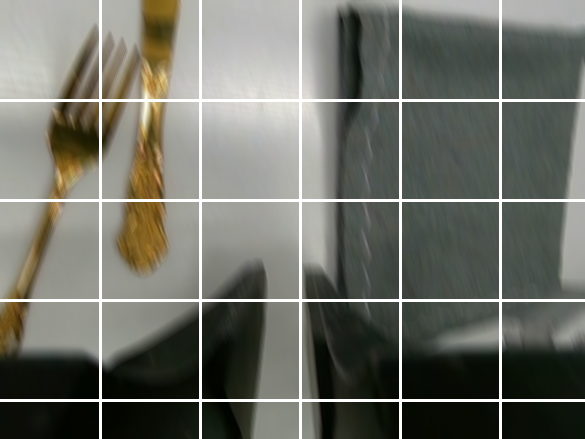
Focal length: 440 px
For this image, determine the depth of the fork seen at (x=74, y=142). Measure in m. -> Approx. 0.219 metres.
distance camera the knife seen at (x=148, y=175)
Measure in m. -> Approx. 0.239 metres.
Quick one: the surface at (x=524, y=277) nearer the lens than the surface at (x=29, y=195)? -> No.
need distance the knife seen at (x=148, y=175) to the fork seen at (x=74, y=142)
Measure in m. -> Approx. 0.039 metres.
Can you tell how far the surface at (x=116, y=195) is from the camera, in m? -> Approx. 0.235 metres.
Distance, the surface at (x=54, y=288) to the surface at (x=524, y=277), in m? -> Approx. 0.383 metres.
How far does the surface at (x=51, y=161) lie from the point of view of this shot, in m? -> Approx. 0.218 metres.
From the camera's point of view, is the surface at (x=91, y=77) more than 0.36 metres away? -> No.
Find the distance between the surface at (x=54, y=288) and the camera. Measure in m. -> Approx. 0.229 metres.
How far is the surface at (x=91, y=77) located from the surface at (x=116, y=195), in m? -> Approx. 0.060 metres.
